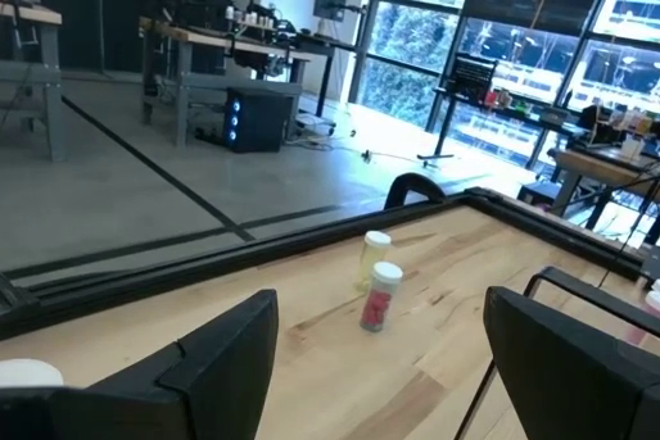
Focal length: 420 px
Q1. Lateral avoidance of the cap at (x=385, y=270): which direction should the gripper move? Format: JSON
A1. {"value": "left"}

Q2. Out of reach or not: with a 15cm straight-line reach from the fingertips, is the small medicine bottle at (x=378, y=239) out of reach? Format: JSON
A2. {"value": true}

